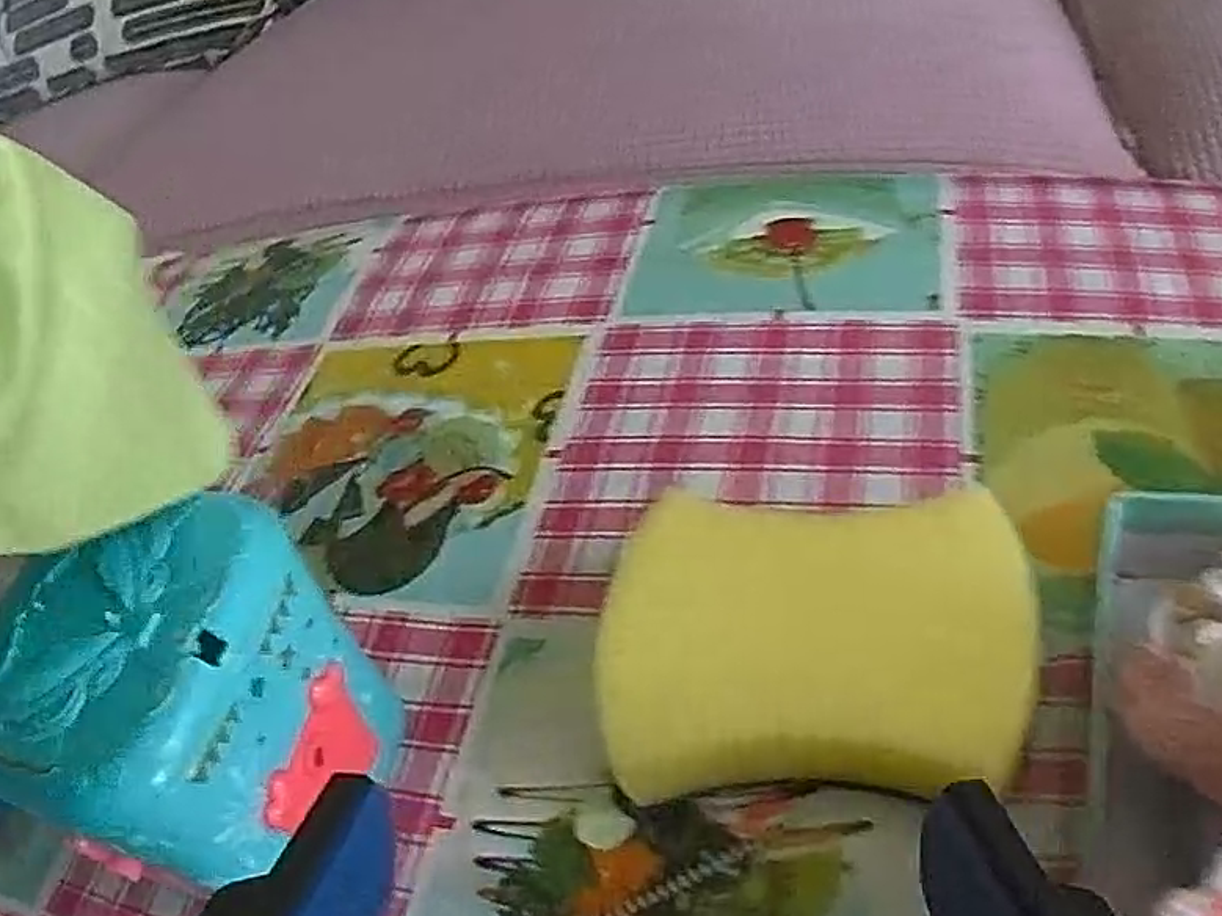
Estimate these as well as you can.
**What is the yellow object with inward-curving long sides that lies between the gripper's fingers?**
A sponge

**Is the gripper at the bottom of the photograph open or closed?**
Open

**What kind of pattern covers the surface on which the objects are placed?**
Pink checks and food pictures

**What does the yellow sponge at pixel 821,636 measure lengthwise?**
approx. 9.9 cm

